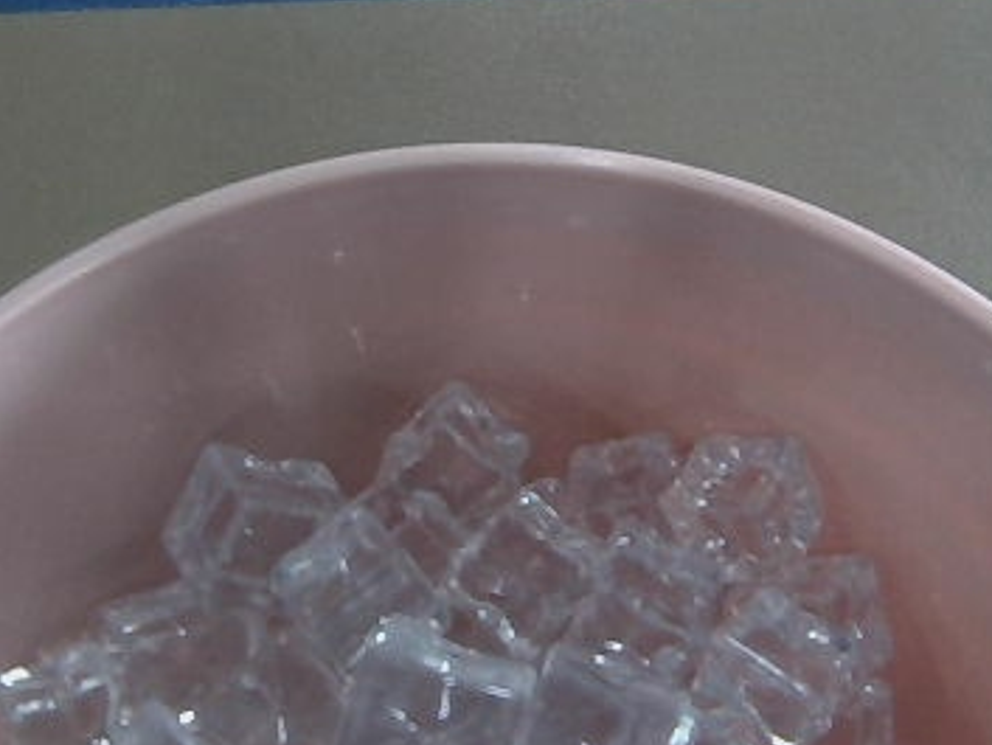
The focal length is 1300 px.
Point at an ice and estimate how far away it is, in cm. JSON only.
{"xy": [431, 712], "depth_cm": 19.6}
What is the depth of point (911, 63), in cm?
28.7
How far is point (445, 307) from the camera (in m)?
0.204
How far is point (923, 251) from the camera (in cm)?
27.2
